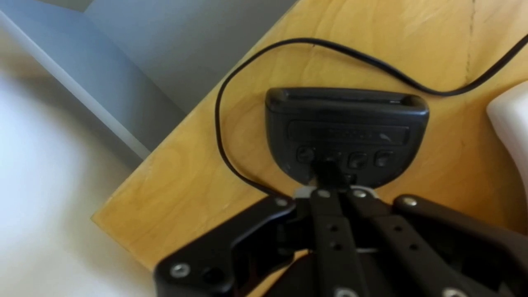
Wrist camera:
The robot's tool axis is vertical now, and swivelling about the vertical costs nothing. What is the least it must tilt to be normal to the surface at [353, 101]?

71°.

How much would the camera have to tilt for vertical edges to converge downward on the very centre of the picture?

15°.

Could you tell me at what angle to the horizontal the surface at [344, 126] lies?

2°.

